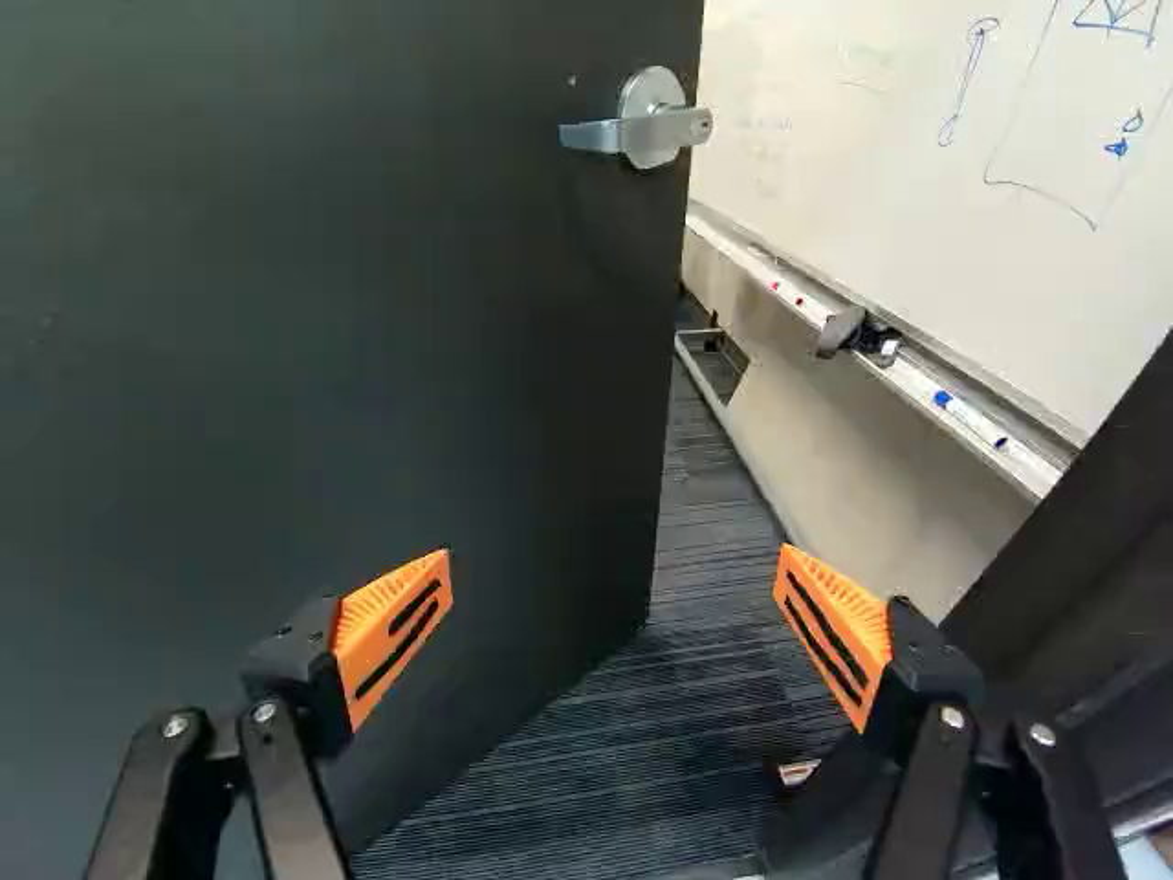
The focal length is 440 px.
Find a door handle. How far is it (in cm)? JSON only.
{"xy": [651, 120], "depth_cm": 38.0}
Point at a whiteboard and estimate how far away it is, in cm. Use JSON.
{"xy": [917, 127], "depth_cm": 66.2}
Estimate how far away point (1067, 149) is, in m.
0.468
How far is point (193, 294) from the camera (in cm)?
28.7
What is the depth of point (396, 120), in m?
0.318
